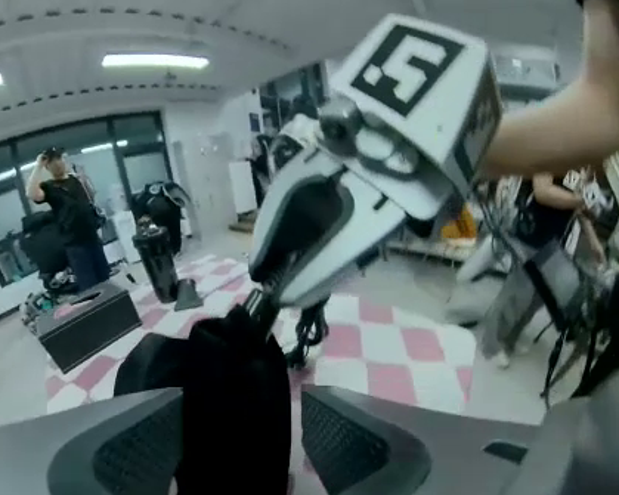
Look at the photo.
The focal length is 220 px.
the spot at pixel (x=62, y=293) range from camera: 123 centimeters
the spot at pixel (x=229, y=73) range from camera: 299 centimeters
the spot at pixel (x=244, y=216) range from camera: 415 centimeters
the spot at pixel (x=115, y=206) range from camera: 265 centimeters
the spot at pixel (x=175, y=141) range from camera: 321 centimeters
